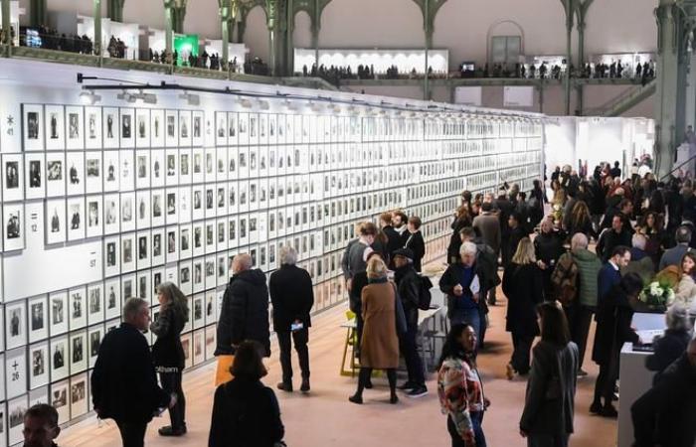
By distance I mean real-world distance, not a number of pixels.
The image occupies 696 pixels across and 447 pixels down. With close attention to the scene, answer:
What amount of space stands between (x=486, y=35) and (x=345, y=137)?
40.8 m

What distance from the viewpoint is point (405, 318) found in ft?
36.3

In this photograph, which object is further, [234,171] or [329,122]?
[329,122]

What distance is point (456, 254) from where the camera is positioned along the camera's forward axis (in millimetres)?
15555

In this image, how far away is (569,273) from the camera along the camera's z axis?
37.1 feet

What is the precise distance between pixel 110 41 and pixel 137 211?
97.1 ft

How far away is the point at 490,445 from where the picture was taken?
9828 mm

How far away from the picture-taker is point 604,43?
54562mm

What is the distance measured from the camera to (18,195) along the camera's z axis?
29.2 ft

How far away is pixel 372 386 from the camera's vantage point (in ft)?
39.0

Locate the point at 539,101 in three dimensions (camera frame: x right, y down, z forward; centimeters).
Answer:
(1016, -647, 5503)

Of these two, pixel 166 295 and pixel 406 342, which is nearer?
pixel 166 295

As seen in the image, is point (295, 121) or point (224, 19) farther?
point (224, 19)

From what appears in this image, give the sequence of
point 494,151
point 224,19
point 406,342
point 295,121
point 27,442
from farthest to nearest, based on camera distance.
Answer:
point 224,19
point 494,151
point 295,121
point 406,342
point 27,442

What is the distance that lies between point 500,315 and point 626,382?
25.4 ft

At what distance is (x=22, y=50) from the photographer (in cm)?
3128

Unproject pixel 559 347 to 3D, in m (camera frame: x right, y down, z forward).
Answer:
(1.51, 0.88, 7.40)

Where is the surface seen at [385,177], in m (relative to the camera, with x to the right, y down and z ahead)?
(0.70, -0.87, 19.45)

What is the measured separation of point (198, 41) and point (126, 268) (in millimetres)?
39011

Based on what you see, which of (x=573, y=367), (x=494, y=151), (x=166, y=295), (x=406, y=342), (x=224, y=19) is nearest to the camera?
(x=573, y=367)

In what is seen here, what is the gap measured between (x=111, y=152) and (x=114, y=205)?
1.75ft

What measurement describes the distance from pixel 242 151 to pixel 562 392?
697 cm

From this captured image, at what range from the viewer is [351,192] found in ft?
57.9
